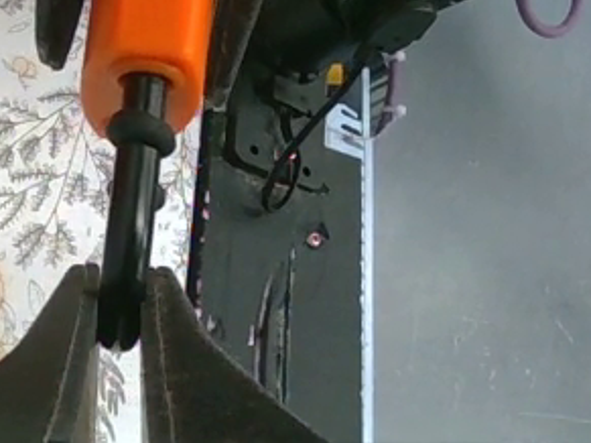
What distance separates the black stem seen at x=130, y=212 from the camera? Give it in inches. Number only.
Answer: 5.0
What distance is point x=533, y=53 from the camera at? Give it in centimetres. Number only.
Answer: 77.1
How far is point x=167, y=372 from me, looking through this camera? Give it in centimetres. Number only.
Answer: 9.4
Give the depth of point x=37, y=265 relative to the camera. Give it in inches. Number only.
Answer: 16.2
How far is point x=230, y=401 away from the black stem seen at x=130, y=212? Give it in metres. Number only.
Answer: 0.046
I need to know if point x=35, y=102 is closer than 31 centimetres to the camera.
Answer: No.
